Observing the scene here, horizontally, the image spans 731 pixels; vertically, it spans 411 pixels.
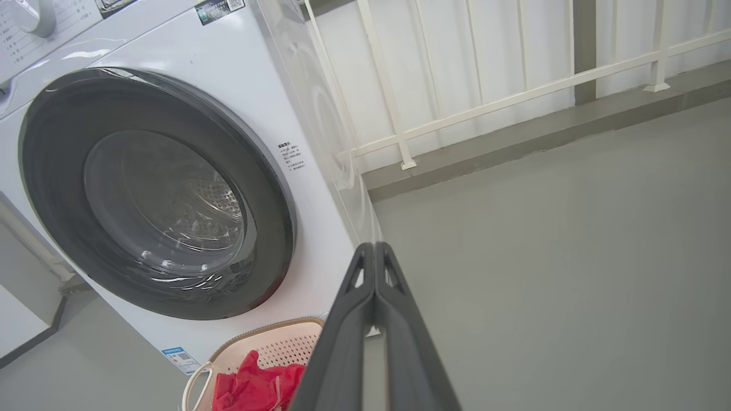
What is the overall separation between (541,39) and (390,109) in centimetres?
70.2

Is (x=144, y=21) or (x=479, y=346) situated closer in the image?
(x=144, y=21)

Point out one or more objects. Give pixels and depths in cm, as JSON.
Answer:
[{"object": "pale railing", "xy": [485, 108], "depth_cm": 116.4}]

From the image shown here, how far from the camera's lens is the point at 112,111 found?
15.43 inches

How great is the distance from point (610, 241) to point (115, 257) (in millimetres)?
1054

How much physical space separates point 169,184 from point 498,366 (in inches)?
26.98

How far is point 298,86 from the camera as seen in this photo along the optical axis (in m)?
0.467

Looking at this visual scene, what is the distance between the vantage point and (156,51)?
38.1 cm

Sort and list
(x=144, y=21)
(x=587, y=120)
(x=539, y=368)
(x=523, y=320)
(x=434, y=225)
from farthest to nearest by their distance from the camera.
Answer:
(x=587, y=120) > (x=434, y=225) > (x=523, y=320) > (x=539, y=368) > (x=144, y=21)

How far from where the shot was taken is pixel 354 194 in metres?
0.635

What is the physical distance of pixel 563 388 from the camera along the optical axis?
424mm

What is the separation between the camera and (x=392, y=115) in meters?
1.150

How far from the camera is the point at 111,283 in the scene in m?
0.537

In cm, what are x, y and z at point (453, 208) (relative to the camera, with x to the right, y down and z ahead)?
(31.7, 1.6, 98.8)

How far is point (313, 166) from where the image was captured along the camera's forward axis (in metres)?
0.451

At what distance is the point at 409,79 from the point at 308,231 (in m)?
0.958

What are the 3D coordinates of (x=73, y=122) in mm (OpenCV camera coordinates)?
(-431, -121, 397)

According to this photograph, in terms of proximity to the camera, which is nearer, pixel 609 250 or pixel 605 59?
pixel 609 250
